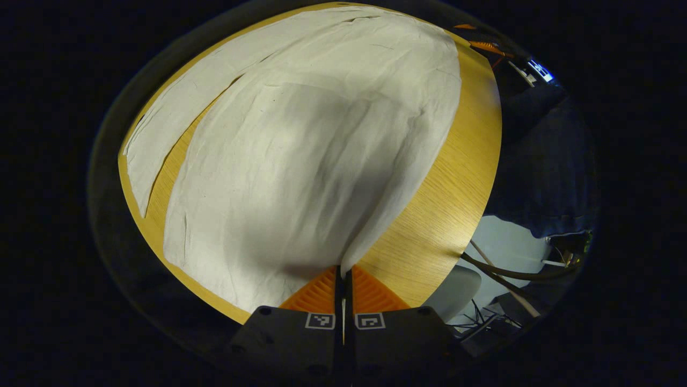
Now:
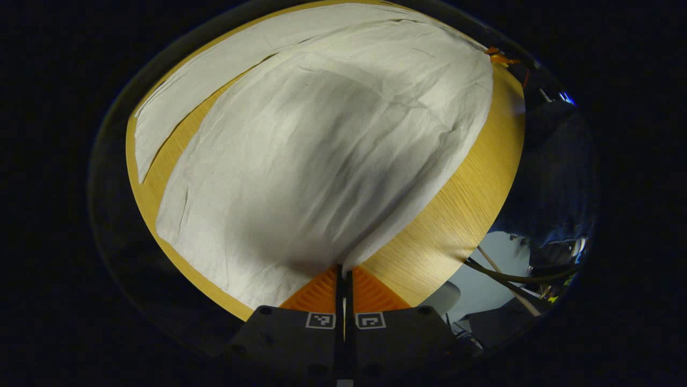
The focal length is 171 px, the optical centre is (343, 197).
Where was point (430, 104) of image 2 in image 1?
[392, 93]
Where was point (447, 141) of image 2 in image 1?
[417, 126]
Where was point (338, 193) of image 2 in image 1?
[320, 196]
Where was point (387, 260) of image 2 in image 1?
[383, 259]
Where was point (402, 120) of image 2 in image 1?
[366, 114]
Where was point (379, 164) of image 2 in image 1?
[353, 160]
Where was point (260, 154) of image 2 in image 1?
[243, 171]
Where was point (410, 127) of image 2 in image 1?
[376, 119]
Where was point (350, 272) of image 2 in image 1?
[349, 272]
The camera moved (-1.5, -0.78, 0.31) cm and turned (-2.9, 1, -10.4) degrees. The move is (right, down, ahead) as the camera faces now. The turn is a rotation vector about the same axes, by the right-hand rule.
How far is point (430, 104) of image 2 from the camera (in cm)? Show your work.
Same point in image 1: (392, 93)
Lens distortion: too large to triangulate
Depth ≈ 12.4 cm
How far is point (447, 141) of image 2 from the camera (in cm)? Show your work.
Same point in image 1: (417, 126)
Lens distortion: too large to triangulate
Depth ≈ 12.6 cm
